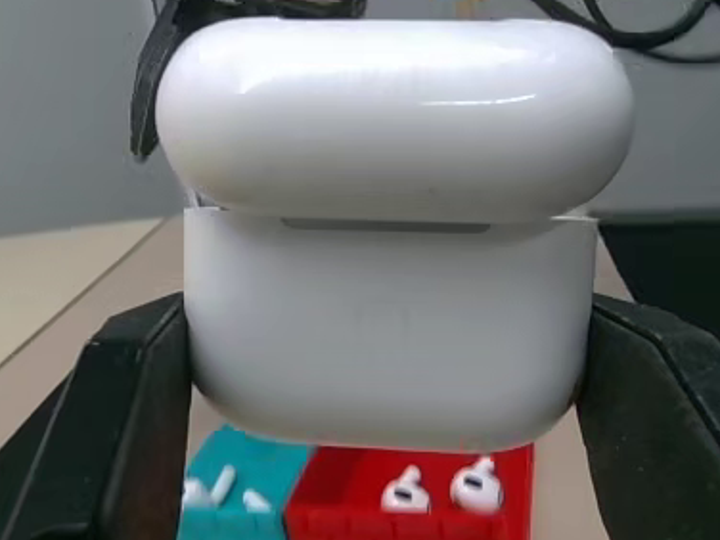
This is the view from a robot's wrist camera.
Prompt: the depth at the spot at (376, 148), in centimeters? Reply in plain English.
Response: From the lens, the spot at (376, 148) is about 7.5 cm away.

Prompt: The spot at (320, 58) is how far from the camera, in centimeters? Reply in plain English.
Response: Seen from the camera, the spot at (320, 58) lies at a depth of 7.4 cm.

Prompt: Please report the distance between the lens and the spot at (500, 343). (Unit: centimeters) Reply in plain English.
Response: The image puts the spot at (500, 343) at a depth of 8.7 cm.

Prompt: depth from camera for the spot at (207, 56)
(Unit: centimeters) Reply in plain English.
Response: The distance between the camera and the spot at (207, 56) comes out to 7.5 cm.

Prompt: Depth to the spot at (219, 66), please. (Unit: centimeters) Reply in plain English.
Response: The image puts the spot at (219, 66) at a depth of 7.4 cm.

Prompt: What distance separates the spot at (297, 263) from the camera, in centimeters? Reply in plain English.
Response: From the lens, the spot at (297, 263) is about 8.7 cm away.

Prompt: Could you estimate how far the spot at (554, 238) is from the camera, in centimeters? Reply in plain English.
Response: In camera coordinates, the spot at (554, 238) has a depth of 8.5 cm.

